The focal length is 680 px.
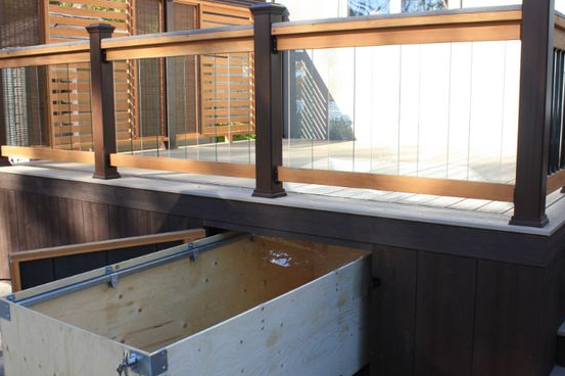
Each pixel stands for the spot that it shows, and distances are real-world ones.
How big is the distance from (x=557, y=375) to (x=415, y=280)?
0.77 meters

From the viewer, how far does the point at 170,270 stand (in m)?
3.35

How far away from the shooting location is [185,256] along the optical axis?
3.42 metres

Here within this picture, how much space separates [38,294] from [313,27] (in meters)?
1.82

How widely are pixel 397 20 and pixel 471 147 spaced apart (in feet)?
10.0

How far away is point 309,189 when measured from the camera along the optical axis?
4.06 metres

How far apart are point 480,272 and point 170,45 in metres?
2.27

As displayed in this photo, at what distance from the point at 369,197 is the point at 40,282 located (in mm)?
1775

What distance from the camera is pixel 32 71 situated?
5840mm

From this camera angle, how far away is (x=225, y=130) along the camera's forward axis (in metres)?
7.10

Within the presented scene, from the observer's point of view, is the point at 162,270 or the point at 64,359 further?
the point at 162,270

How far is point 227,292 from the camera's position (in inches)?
148

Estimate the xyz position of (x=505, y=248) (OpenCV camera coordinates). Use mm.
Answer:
(955, 261, 2921)

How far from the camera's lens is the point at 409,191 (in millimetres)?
3234

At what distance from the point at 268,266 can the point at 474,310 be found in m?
1.34

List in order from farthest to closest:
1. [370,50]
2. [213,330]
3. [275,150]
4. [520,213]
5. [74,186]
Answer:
[370,50] → [74,186] → [275,150] → [520,213] → [213,330]

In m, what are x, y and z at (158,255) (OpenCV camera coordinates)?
(-0.60, 0.33, 3.29)

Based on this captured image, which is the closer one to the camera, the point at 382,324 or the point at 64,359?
the point at 64,359

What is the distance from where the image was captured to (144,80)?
6820 mm

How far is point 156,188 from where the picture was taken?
4234 mm

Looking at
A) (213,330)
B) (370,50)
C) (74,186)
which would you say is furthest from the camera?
(370,50)

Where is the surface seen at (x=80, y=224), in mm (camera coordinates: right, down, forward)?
(-1425, 256, 4750)
